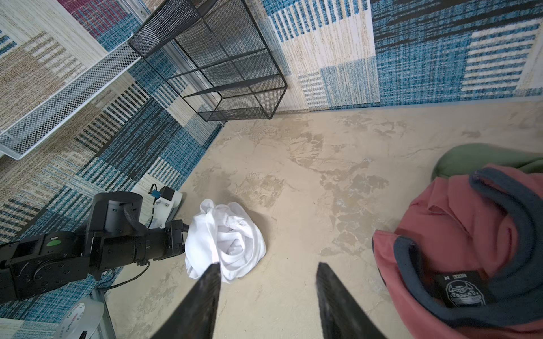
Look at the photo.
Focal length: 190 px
### Which is farther from the spot the photo was taken from, the white cloth @ (225, 239) or the black label @ (462, 288)?
the white cloth

### How far away from the viewer does the olive-green garment @ (466, 158) sit?
about 28.7 centimeters

### Measure the black label @ (462, 288) to the olive-green garment @ (466, 158), straight line.
about 19.4 centimeters

### Can you estimate how wide the white cloth @ (225, 239) actually is?
about 16.8 centimeters

